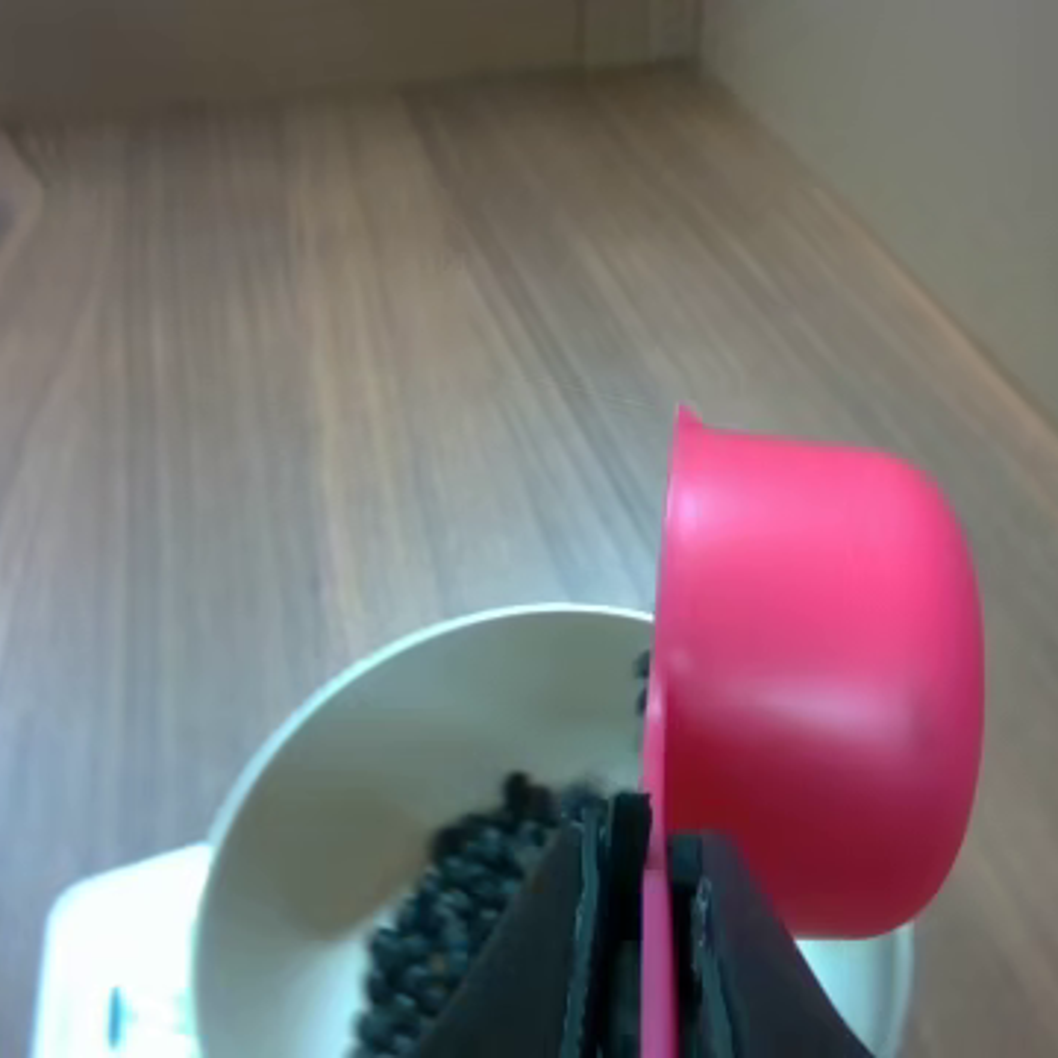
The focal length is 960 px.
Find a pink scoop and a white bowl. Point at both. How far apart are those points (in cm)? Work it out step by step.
Pink scoop: at (815, 659), depth ≈ 12.8 cm
White bowl: at (495, 695), depth ≈ 29.5 cm
Difference in the image plane ≈ 7.7 cm
Depth difference = 29.5 − 12.8 = 16.7 cm
Distance = √(difference in the image plane² + depth difference²) = √(7.7² + 16.7²) = 18.4 cm
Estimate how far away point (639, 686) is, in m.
0.29
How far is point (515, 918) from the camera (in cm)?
7.3
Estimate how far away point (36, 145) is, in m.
0.74
